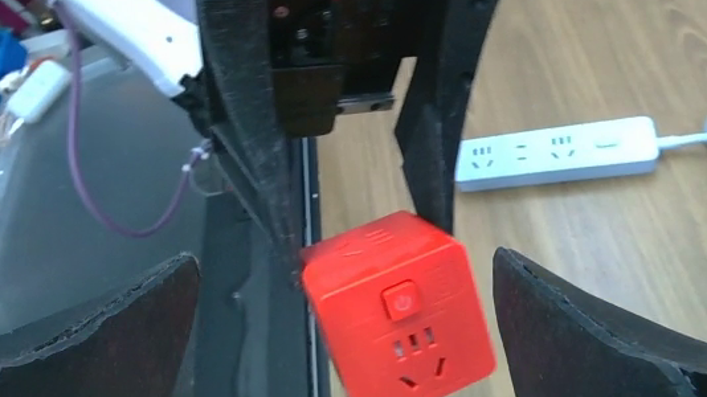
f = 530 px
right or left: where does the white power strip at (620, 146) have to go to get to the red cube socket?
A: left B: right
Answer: A: left
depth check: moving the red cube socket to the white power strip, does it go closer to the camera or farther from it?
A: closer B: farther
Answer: B: farther
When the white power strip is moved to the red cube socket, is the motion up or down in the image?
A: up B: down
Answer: B: down
